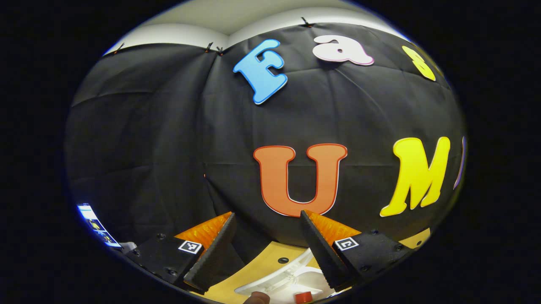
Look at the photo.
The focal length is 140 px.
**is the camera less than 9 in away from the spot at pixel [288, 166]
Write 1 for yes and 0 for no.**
0

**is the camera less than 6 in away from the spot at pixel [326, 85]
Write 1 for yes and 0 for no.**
0

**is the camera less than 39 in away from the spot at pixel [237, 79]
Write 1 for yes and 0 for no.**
1

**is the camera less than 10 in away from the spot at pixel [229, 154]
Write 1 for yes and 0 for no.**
0

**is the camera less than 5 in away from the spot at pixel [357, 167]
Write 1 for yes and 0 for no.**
0

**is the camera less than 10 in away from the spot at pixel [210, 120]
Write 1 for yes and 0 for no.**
0

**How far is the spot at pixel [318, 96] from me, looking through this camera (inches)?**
15.0 in.

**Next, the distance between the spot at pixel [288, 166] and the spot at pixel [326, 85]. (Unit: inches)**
13.2 in.

